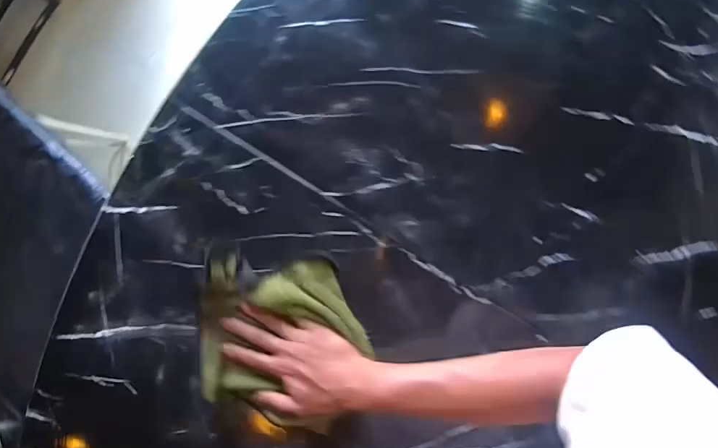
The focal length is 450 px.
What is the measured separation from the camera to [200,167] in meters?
0.560

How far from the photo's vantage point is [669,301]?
1.629 feet

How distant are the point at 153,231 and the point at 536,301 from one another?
0.510 metres

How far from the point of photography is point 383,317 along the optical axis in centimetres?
52.8

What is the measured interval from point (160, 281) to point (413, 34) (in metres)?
0.472

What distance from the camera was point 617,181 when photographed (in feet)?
1.699

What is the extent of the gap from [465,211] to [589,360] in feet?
0.877

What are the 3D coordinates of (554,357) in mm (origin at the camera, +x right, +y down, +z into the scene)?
(213, 144, 439)

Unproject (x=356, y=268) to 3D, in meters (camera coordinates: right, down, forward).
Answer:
(-0.003, 0.054, 0.536)

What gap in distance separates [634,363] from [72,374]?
28.71 inches

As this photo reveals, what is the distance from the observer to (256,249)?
1.764 feet

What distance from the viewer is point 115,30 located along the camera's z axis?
1.510 meters

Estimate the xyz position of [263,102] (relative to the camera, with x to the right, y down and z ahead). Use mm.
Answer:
(-124, -160, 559)

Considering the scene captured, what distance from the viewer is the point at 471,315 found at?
20.46 inches

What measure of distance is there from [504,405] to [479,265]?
17.2 cm

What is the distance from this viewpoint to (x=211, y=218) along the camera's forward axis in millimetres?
557

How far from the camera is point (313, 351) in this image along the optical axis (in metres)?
0.504
